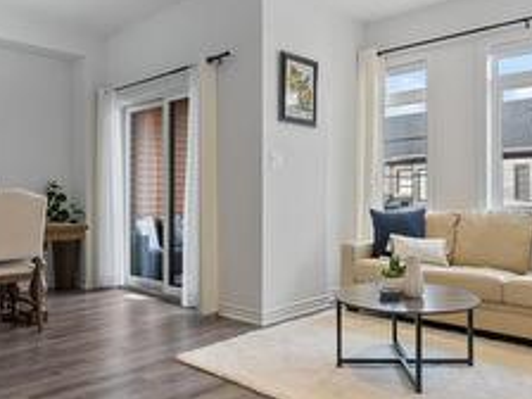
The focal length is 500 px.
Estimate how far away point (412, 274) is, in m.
2.846
